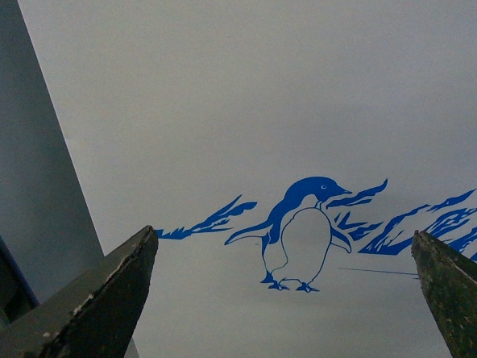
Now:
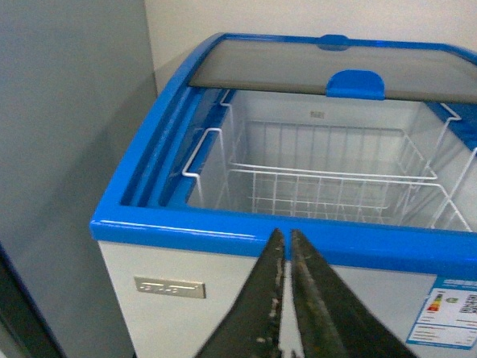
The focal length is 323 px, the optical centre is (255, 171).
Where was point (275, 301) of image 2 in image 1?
on the gripper
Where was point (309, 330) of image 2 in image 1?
on the gripper
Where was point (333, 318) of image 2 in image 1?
on the gripper
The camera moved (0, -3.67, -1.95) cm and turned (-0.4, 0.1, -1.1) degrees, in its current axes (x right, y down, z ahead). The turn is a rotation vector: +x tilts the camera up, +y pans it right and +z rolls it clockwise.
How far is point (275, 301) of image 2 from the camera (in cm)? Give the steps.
Same point in image 1: it moves with the camera, so can't triangulate
Depth ≈ 6.9 cm
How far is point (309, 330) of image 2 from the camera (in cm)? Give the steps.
Same point in image 1: it moves with the camera, so can't triangulate
Depth ≈ 7.6 cm
